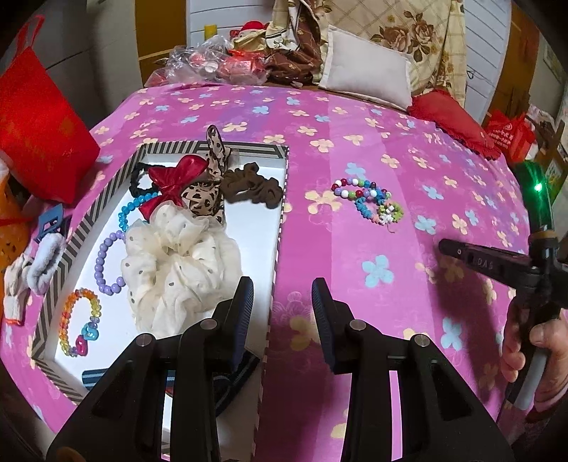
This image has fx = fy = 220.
How far is the point at (265, 272) from me, looking through this camera?

about 0.197 m

Judging from the image, how far is the point at (282, 274) from the point at (368, 230)?

about 0.116 m

I'd like the distance from the camera to the point at (115, 181).

about 0.224 m

Give me the depth of the point at (368, 230).

about 0.239 m

